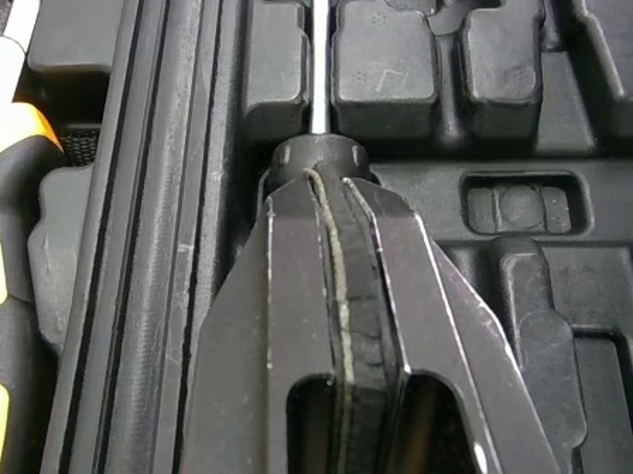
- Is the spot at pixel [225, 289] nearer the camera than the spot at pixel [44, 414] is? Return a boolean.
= true
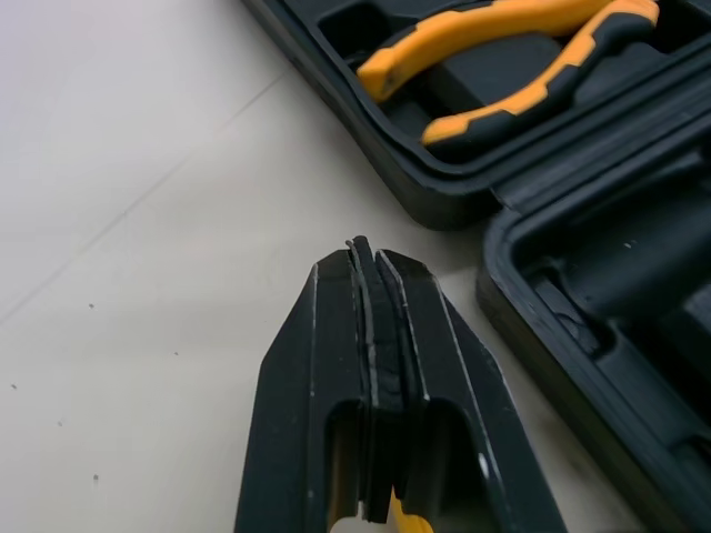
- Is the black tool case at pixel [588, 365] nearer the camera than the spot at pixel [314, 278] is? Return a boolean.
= false
